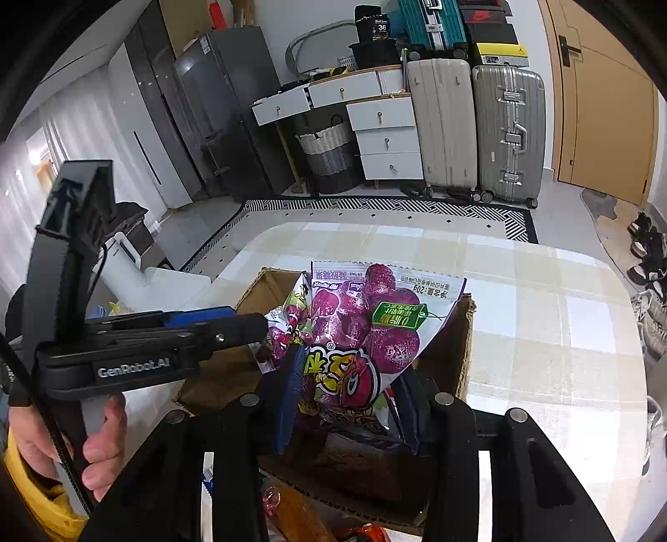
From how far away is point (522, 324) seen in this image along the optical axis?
0.259 m

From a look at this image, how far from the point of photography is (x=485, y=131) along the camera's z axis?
1030 mm

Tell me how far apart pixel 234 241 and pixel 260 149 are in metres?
0.784

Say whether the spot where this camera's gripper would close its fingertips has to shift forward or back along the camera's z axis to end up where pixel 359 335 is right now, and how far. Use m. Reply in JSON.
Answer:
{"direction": "back", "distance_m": 0.022}

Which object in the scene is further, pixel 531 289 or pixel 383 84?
pixel 383 84

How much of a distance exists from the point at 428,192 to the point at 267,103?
1.280 metres

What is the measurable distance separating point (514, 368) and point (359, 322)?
23.0cm

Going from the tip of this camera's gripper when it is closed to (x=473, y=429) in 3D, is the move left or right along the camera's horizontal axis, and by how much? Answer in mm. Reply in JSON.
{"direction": "right", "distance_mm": 37}

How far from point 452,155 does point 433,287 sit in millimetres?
1508

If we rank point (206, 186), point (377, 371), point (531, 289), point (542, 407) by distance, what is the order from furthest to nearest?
point (206, 186)
point (531, 289)
point (542, 407)
point (377, 371)

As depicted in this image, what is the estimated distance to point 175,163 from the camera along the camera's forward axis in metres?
2.300

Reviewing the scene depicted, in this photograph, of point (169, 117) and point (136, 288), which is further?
point (169, 117)

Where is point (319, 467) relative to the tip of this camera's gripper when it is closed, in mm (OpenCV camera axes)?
(-26, 137, 74)

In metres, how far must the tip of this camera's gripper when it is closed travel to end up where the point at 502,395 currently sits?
0.200

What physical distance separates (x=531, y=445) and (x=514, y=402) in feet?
0.686

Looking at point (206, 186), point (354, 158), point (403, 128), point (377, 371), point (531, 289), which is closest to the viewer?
point (377, 371)

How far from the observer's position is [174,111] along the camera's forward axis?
168.0 centimetres

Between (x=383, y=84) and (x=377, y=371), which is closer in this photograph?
(x=377, y=371)

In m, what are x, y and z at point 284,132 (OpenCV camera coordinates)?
(-0.463, -1.200, 1.656)

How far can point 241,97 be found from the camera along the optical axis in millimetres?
1438

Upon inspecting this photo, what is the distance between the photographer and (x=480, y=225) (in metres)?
1.215

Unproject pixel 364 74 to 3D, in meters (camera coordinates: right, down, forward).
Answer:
(0.112, -1.210, 1.058)

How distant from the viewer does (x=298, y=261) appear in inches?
17.23

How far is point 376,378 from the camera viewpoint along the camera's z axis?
0.094m

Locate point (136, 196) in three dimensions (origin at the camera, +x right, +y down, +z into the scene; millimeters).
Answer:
(-2930, -1301, 2522)

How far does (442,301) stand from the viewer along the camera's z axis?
9.9 centimetres

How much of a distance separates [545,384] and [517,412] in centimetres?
22.4
